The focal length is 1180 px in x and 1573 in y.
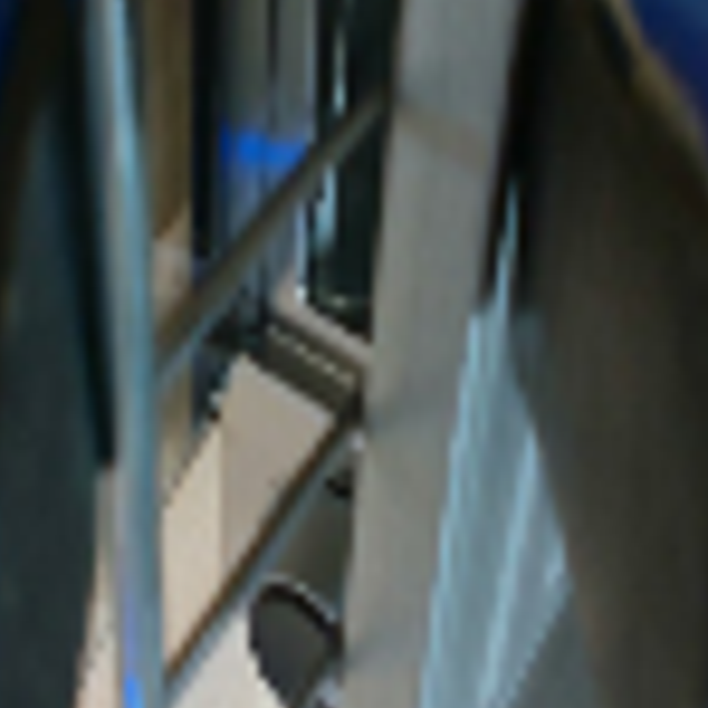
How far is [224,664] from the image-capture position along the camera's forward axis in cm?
39.3

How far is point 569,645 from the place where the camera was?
0.205 m

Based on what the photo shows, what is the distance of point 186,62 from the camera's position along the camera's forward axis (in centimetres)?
25.8

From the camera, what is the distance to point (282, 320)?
10.38 inches

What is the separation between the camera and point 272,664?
10.61 inches

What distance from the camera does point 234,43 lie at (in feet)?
0.830

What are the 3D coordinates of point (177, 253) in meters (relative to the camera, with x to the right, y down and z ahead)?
(-0.041, -0.018, 0.273)

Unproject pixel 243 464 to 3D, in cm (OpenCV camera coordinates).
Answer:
(-2.6, 1.9, 27.7)

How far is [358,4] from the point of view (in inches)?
9.35

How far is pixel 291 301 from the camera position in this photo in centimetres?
26.4

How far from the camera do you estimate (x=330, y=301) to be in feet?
0.862
